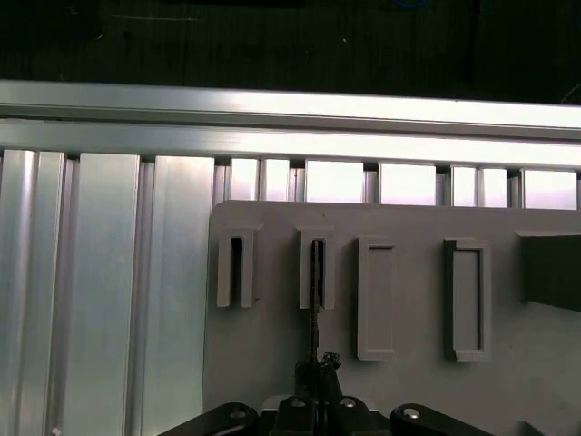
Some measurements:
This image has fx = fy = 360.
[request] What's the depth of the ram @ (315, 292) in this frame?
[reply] About 15.9cm
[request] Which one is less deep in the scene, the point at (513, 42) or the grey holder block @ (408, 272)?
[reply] The grey holder block @ (408, 272)
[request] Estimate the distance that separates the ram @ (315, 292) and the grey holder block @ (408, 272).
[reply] About 5.5cm
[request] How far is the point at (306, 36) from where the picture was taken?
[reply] About 103.1cm
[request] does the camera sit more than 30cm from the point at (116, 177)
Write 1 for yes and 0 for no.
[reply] 0
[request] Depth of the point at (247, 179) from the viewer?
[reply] About 18.9cm
